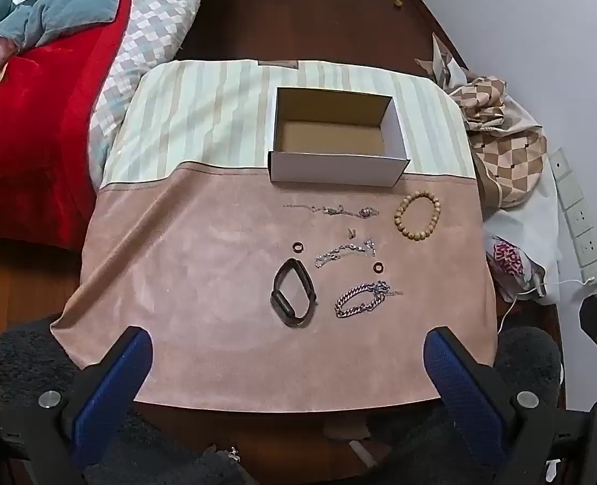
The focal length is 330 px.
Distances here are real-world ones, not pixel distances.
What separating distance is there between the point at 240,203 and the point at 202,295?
0.134 metres

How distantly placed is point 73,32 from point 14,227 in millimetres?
470

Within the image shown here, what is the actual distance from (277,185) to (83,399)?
1.333ft

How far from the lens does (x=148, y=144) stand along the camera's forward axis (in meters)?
0.457

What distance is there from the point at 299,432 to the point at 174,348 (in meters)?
0.517

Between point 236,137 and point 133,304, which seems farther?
point 236,137

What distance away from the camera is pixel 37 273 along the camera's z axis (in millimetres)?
798

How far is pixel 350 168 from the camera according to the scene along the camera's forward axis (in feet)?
1.383

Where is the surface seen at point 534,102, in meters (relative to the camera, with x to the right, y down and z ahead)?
(0.792, -0.452, 0.821)

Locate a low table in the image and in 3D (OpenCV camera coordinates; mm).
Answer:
(230, 351), at (-79, 129, 369)

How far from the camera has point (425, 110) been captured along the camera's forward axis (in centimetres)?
52.9

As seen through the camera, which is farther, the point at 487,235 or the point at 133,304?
the point at 487,235

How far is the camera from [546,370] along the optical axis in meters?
0.341

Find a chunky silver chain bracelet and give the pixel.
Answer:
(361, 300)

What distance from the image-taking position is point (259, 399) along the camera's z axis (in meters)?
0.351

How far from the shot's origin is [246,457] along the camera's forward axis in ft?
2.255

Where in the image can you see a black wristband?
[293, 298]

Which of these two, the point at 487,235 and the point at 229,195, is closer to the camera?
the point at 229,195

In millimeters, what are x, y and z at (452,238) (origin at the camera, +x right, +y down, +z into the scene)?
(223, -5, 445)

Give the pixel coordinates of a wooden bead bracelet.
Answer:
[418,216]

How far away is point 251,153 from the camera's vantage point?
47.1cm

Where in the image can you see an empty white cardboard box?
(338, 170)
